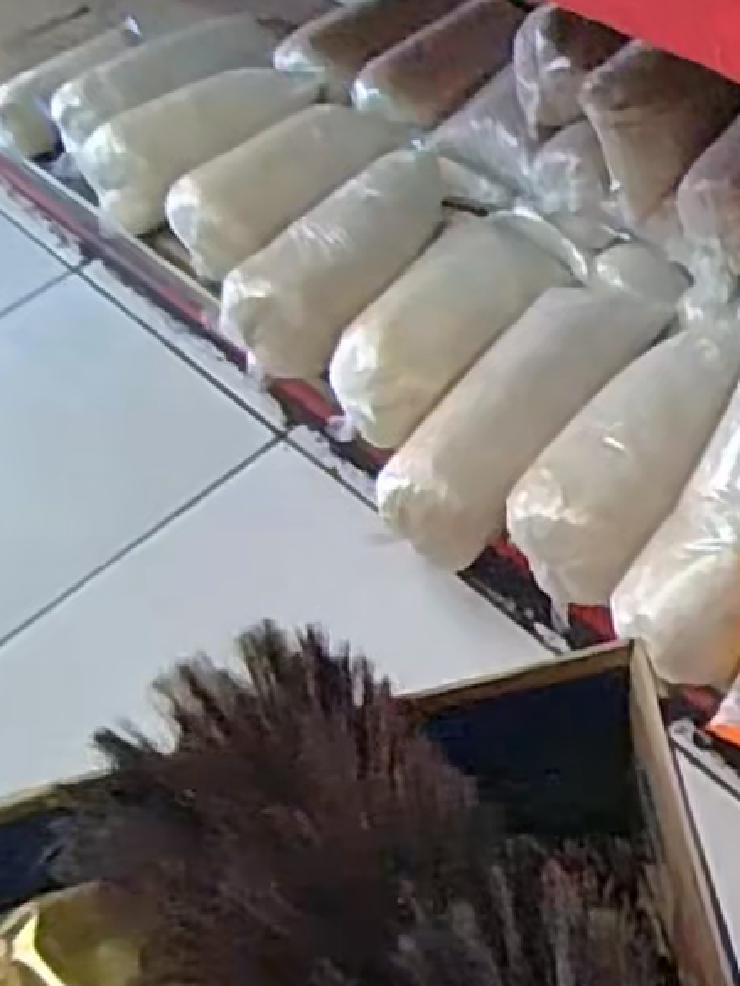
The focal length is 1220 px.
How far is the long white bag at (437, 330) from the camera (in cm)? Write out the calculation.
Opposite edges: (343, 420), (552, 226)
Physical size ≈ 19.1 cm
Apparent size = √((552 - 343)² + (420 - 226)²) = 285 px
Depth = focal length · physical size / apparent size = 1220 · 19.1 / 285 = 81.8 cm
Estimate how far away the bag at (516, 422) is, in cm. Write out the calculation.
Opposite edges: (622, 290), (412, 547)
Physical size ≈ 20.3 cm
Apparent size = √((622 - 412)² + (547 - 290)²) = 332 px
Depth = focal length · physical size / apparent size = 1220 · 20.3 / 332 = 74.6 cm
